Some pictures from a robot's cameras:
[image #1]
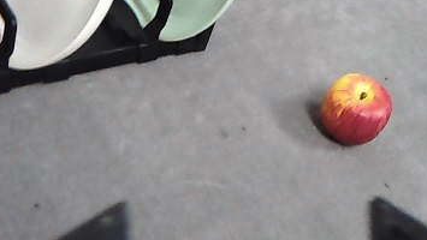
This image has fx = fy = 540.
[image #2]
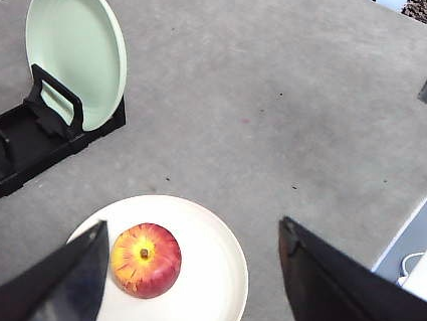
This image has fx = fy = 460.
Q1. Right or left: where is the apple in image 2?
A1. left

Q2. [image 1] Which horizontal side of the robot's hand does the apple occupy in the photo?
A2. right

